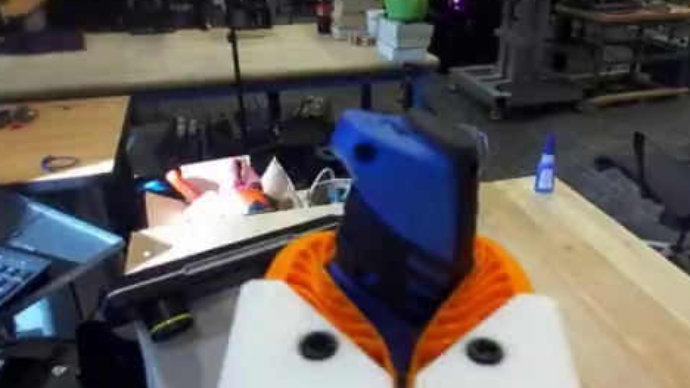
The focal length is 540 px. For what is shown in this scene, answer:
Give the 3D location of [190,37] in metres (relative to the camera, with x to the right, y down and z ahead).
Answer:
(-0.714, -0.731, 2.598)

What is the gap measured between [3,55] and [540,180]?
2265 millimetres

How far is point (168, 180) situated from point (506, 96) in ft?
10.165

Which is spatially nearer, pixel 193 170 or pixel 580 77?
pixel 193 170

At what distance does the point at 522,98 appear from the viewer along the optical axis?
381.3 centimetres

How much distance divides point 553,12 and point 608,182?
1703mm

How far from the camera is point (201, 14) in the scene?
2831 mm

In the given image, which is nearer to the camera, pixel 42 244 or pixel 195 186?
pixel 42 244

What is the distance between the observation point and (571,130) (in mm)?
3665

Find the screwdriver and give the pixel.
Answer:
(404, 216)

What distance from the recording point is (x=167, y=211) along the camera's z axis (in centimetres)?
102.7

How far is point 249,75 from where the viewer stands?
2153 mm

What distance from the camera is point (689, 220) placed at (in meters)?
1.644

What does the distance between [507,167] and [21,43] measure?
8.251ft

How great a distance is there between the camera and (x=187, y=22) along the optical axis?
2.827 metres

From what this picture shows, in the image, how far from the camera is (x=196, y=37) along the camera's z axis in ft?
8.524

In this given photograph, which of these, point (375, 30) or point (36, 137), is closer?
point (36, 137)

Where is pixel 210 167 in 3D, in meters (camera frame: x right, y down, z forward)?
(-0.274, -0.054, 1.131)
